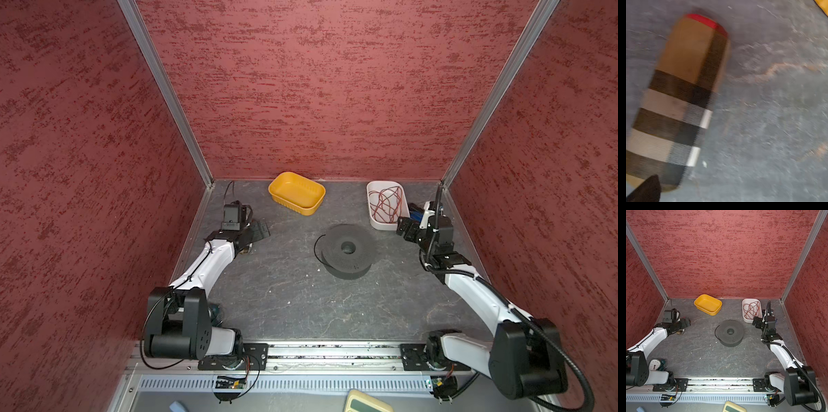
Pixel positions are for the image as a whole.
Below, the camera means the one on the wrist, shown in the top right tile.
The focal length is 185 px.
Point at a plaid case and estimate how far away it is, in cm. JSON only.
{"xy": [678, 102], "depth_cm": 16.3}
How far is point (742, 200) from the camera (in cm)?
19.7
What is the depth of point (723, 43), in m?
0.192
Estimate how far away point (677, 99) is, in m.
0.163
